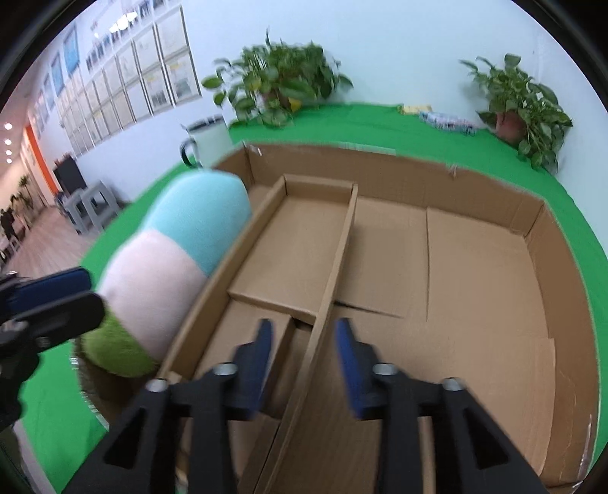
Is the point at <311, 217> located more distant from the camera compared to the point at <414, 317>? Yes
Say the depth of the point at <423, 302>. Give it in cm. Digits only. 17.5
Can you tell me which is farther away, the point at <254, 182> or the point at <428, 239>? point at <254, 182>
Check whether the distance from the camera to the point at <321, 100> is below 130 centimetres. Yes
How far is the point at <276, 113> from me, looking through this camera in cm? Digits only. 62.3
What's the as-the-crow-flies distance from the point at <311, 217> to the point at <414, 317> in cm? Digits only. 12.2
